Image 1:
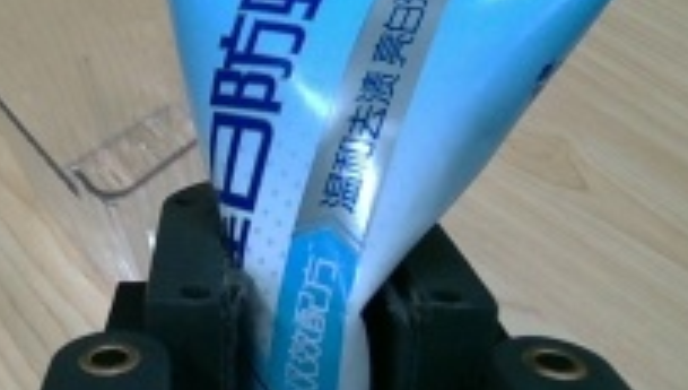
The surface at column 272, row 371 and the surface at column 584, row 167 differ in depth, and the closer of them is the surface at column 272, row 371.
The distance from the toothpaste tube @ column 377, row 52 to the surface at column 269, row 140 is 0.6 inches.
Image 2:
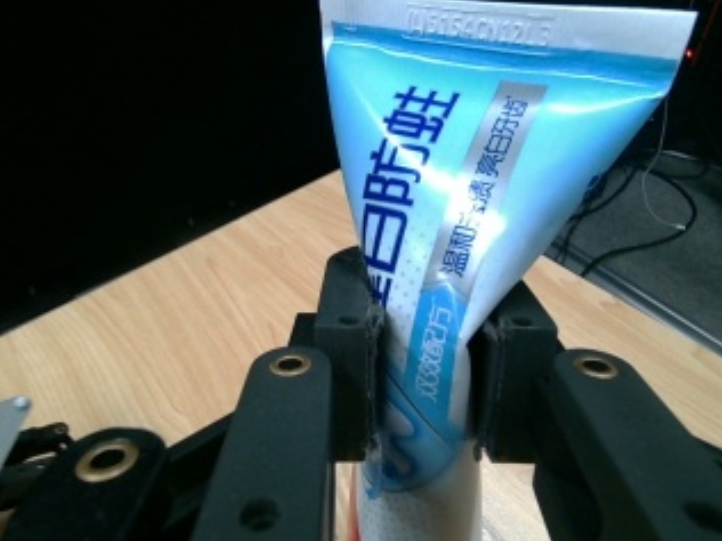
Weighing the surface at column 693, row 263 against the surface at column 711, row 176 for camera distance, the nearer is the surface at column 693, row 263.
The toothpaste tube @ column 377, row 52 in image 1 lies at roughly 3.3 inches from the camera.
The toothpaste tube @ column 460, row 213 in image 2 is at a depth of 3.1 inches.
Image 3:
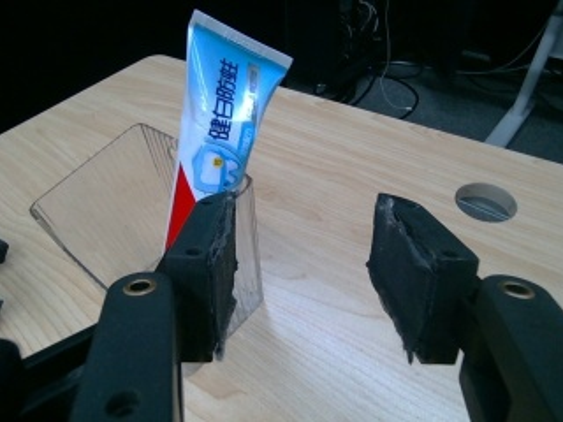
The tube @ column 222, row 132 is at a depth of 7.5 inches.
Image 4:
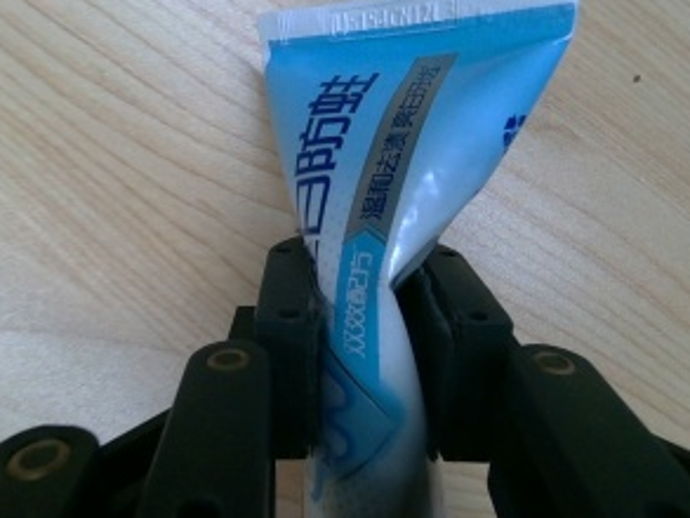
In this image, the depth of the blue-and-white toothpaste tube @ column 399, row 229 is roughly 3.0 inches.
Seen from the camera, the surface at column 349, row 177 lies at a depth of 3.2 inches.
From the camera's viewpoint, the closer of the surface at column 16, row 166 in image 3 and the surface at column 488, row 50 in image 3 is the surface at column 16, row 166 in image 3.
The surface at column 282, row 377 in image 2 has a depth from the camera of 2.7 inches.
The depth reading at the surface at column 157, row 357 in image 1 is 2.8 inches.
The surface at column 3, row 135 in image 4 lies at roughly 4.1 inches from the camera.
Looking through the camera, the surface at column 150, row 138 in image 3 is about 10.2 inches away.
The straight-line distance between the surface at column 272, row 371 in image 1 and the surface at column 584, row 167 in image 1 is 10.6 inches.
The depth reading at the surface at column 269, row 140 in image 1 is 3.3 inches.
